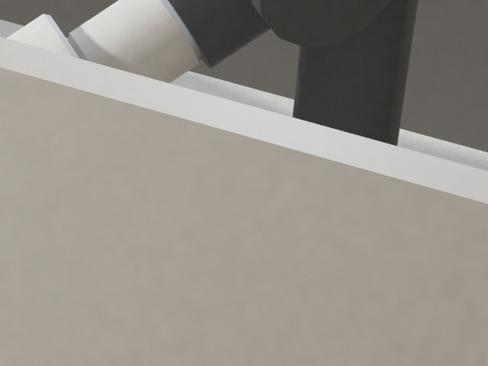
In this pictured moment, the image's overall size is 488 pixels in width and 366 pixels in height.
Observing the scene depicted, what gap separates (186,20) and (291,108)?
787 millimetres

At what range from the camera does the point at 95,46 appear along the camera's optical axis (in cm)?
85.6

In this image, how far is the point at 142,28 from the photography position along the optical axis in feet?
2.809

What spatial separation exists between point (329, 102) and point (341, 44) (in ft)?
0.115

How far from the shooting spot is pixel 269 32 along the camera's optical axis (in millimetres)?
3565

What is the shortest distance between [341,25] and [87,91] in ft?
0.846

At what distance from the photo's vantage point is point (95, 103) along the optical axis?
0.640 m

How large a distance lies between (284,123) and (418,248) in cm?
6.5

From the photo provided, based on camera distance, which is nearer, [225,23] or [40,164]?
[40,164]

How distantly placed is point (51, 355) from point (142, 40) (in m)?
0.202

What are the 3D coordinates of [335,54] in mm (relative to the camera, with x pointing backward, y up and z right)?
(-903, 65, 46)

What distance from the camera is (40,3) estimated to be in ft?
11.731

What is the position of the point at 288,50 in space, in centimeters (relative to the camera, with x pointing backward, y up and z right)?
(-351.0, 25.8, 8.7)

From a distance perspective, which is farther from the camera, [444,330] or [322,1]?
[322,1]

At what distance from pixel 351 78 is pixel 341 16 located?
48 millimetres

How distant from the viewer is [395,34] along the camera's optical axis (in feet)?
2.948

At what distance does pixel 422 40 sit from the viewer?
11.808 ft

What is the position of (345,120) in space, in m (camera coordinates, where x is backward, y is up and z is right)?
(-0.921, 0.032, 0.052)

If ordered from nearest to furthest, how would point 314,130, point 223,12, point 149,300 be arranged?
point 314,130
point 149,300
point 223,12

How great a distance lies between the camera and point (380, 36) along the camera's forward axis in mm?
894

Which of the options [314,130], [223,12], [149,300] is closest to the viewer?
[314,130]

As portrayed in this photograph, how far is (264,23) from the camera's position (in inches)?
34.25
